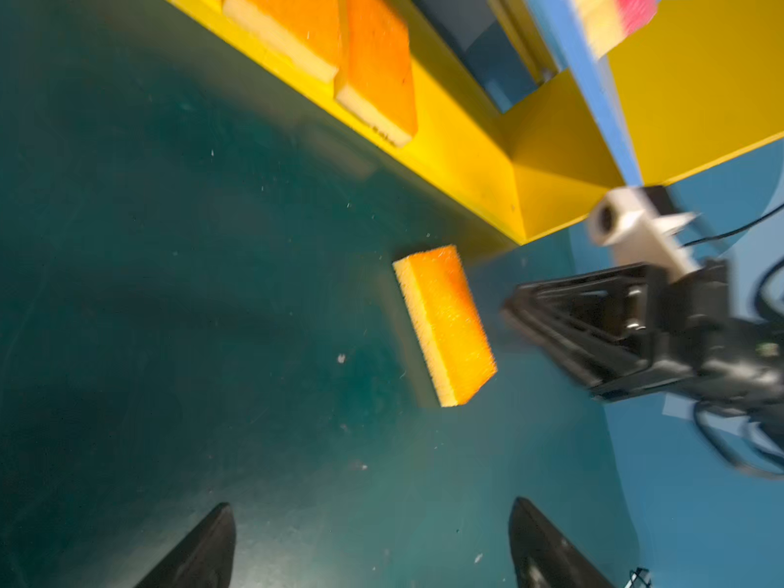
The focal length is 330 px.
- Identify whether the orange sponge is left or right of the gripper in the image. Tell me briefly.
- That's right.
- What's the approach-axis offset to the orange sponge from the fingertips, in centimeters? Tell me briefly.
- It's 15.8 centimeters.
